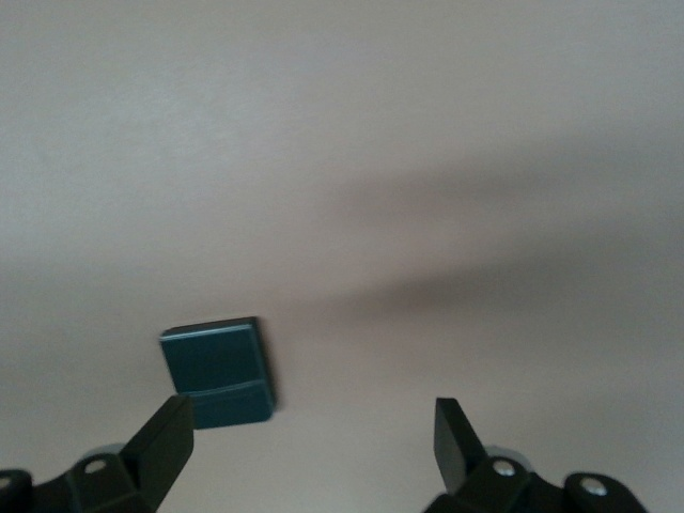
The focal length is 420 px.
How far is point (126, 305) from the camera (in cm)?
31.2
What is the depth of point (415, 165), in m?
0.28
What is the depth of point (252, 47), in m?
0.26
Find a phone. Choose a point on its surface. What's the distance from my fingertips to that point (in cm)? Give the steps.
Where the fingertips would meet: at (317, 408), depth ≈ 16.4 cm
Phone: at (219, 370), depth ≈ 30.5 cm
Forward = object depth − fingertip depth = 30.5 − 16.4 = 14.1 cm
Right of the fingertips ≈ -8.1 cm
Down from the fingertips ≈ 2.3 cm
Total distance = √(forward² + right² + down²) = √(14.1² + (-8.1)² + 2.3²) = 16.4 cm
